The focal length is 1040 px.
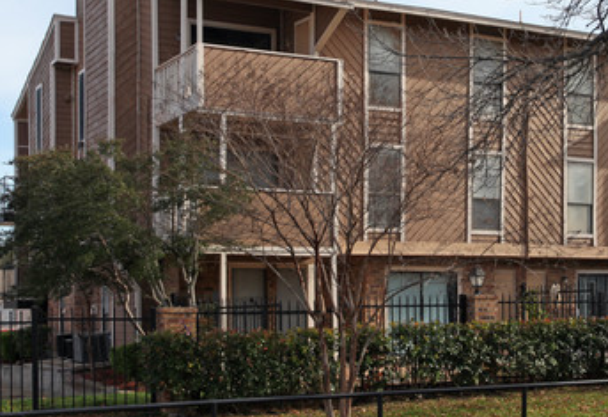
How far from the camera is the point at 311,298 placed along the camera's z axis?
23.1 m

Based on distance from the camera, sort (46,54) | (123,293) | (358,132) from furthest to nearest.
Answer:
(46,54) > (123,293) > (358,132)

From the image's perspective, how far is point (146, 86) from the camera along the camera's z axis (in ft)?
77.4

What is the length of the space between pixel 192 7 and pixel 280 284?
6.56m

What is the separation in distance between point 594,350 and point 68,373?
1171cm

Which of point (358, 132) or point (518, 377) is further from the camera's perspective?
point (518, 377)

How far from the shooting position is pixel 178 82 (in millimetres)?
19566

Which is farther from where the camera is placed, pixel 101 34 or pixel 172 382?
pixel 101 34

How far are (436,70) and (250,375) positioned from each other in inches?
435

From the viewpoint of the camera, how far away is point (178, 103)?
19.6 m

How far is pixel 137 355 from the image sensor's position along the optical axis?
50.7 ft

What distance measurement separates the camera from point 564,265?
85.1 ft

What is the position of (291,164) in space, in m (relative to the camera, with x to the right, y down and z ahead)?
(-0.15, -0.55, 12.94)

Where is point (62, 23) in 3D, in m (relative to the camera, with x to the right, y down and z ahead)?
(-6.31, -4.86, 27.89)

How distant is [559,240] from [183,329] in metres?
13.4

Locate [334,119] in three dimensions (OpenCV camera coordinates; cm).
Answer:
(39, -115, 1351)

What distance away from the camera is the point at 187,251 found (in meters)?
19.4

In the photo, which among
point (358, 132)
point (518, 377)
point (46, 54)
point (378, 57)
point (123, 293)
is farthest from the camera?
point (46, 54)

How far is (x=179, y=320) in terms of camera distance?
49.1 feet

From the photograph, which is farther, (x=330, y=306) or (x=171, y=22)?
(x=171, y=22)

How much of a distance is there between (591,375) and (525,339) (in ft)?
5.24

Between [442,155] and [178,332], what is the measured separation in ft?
14.4

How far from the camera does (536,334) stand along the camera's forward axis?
55.1 ft
